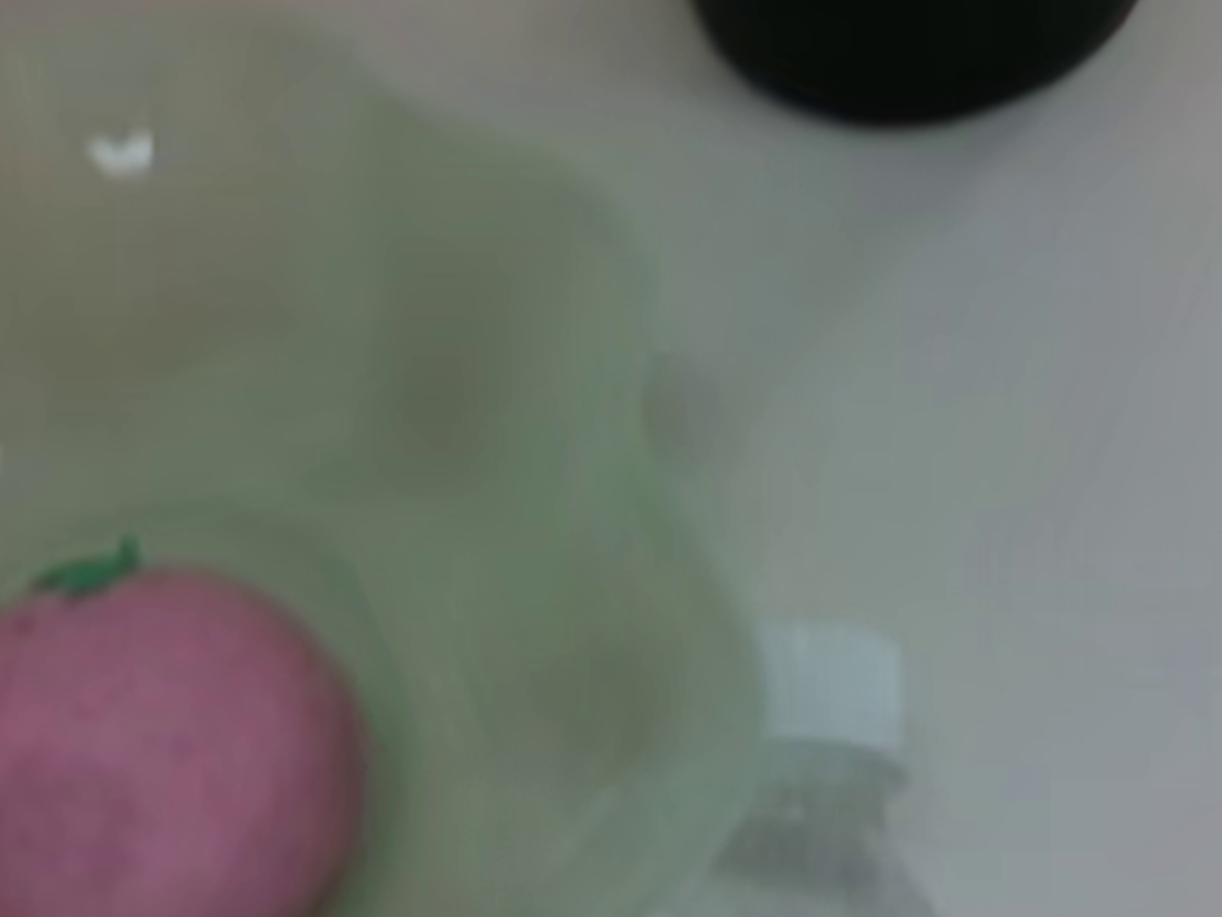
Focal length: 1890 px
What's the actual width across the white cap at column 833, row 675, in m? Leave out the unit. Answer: 0.020
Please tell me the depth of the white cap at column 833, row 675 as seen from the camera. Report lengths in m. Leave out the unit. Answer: 0.285
